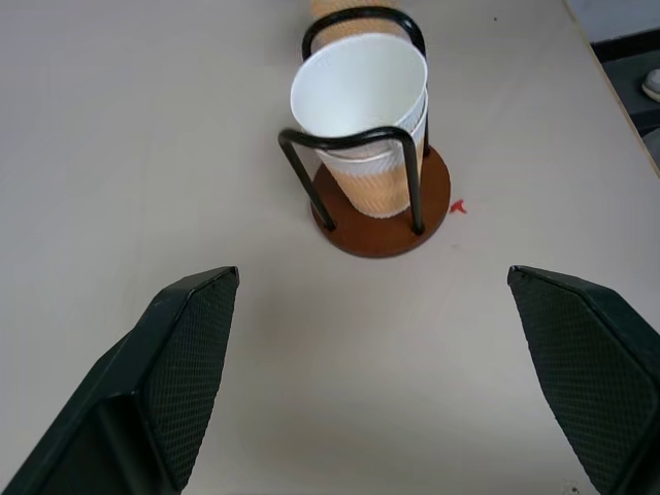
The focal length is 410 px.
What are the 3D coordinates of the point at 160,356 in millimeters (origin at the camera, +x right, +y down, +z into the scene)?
(-27, 17, 63)

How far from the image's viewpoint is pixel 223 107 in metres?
0.375

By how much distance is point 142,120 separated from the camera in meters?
0.395

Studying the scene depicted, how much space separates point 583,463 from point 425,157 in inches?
9.97

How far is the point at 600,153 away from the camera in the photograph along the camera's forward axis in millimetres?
280

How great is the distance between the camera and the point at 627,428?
0.207ft

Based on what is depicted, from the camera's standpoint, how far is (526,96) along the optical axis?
1.011ft

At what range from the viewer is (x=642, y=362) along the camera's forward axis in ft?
0.200

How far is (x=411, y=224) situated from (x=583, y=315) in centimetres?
21.2

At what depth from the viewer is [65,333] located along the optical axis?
0.329 meters

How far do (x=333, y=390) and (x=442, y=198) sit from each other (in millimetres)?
151

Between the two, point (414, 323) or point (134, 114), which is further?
point (134, 114)

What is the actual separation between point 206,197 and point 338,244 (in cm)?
12.9

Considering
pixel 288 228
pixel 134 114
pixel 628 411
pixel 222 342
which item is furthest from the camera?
pixel 134 114

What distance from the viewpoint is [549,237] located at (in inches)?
10.57

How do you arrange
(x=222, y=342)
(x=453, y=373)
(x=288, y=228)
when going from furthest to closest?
(x=288, y=228) > (x=453, y=373) > (x=222, y=342)

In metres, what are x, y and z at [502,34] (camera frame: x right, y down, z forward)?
(0.142, -0.179, 0.332)

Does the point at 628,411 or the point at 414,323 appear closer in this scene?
the point at 628,411

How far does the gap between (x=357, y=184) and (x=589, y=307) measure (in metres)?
0.180

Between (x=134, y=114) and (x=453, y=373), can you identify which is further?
(x=134, y=114)

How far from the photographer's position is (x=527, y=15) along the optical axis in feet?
1.092

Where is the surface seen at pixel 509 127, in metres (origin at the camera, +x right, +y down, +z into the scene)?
(0.134, -0.092, 0.302)

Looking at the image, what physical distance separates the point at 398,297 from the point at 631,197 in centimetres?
16.7
